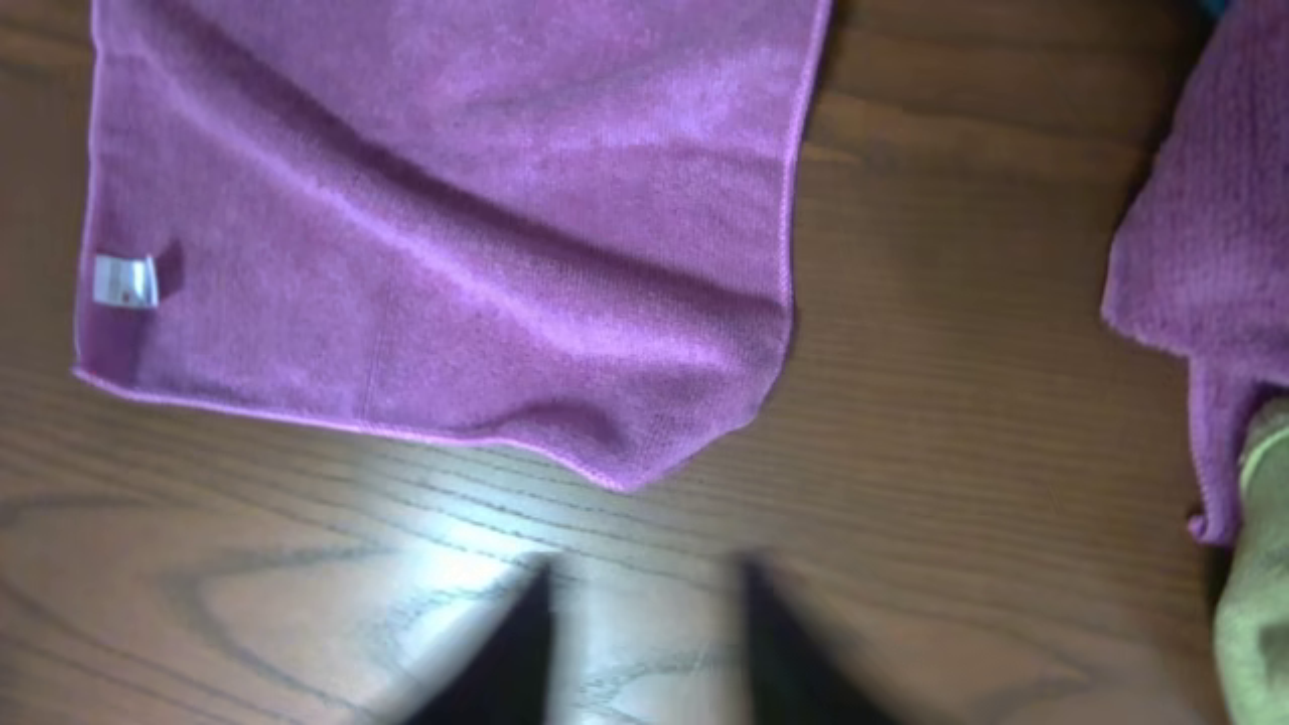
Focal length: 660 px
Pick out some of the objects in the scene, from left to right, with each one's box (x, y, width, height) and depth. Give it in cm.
purple cloth: [77, 0, 751, 489]; 25.6 cm
purple cloth: [1104, 0, 185, 544]; 20.5 cm

